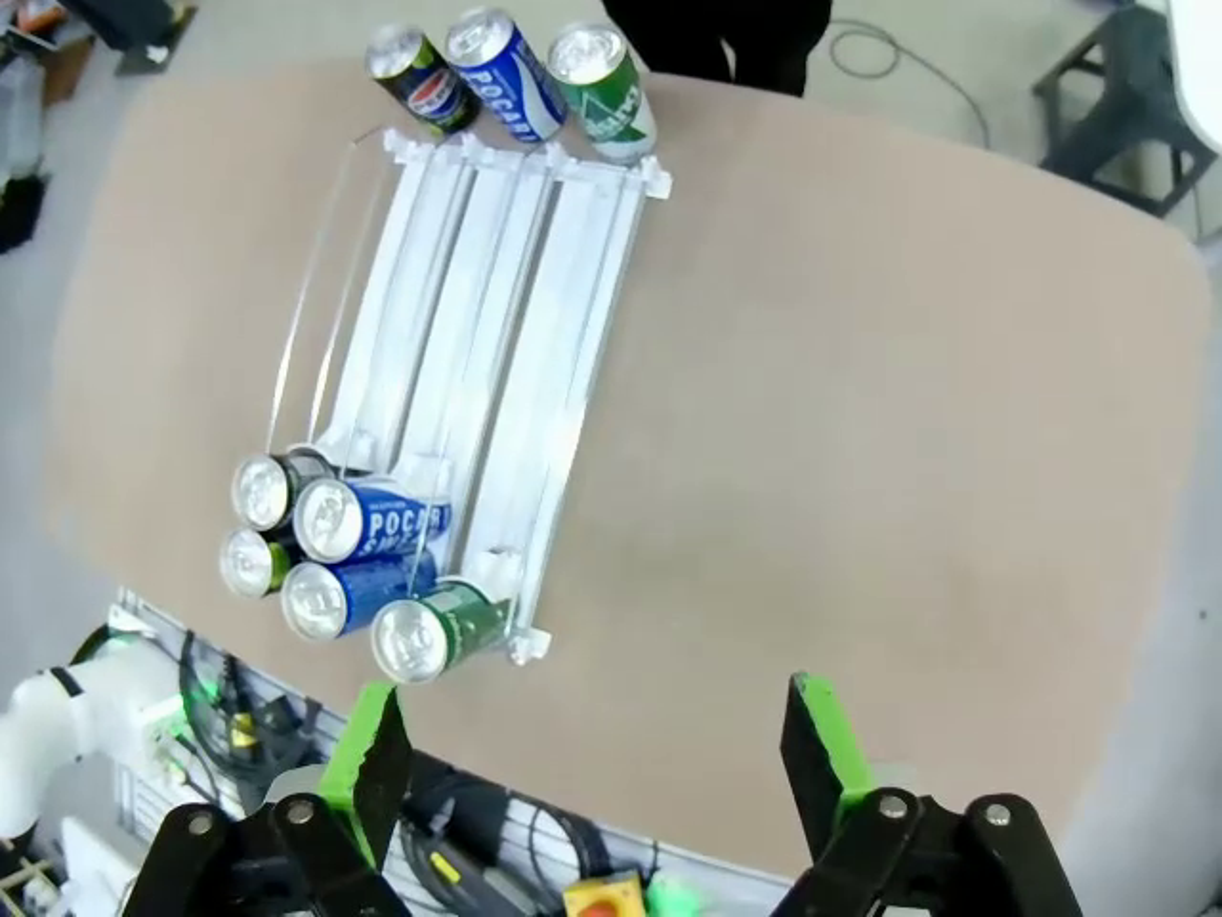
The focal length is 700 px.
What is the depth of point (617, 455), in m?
0.511
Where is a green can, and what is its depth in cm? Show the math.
Location: (426, 635)
Edge pixels: (427, 596), (455, 663)
Size in the image = √((455 − 427)² + (663 − 596)²) = 73 px
Real size ≈ 4.4 cm
Distance from the camera = focal length × real size ÷ size in the image = 700 × 4.4 ÷ 73 = 42.2 cm
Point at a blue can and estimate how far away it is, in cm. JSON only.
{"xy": [329, 602], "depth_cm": 40.7}
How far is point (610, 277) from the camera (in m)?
0.504
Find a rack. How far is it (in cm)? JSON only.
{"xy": [503, 249], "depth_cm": 52.2}
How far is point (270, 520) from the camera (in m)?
0.436
